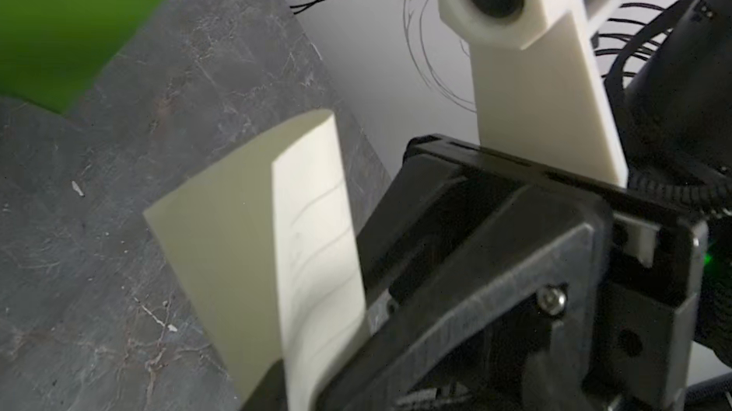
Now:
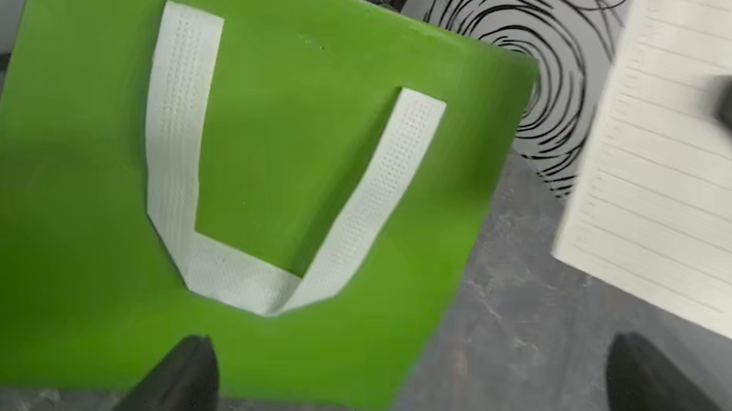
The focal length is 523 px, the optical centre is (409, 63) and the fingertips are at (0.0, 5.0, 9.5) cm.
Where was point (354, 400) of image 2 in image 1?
[12, 87]
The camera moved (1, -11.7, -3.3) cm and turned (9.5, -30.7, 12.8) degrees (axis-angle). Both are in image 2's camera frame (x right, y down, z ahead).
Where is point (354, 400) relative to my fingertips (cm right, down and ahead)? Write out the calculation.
Match in image 1: (12, 87)
Lens distortion: small, but non-square pixels can throw off triangulation
Depth ≈ 31.2 cm
Right of the camera ≈ -3.3 cm
Down from the camera ≈ 18.9 cm
Offset = (right, down, depth) - fingertips = (-3.3, 18.9, 31.2) - (0.0, 5.0, 9.5) = (-3.3, 13.9, 21.7) cm
Would the fingertips close on that exact spot? no
